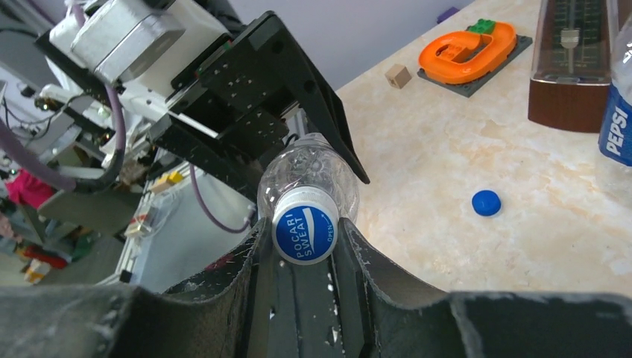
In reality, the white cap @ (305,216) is 3 centimetres wide.
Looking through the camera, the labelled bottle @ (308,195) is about 14 centimetres away.
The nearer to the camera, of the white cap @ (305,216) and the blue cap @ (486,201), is the white cap.
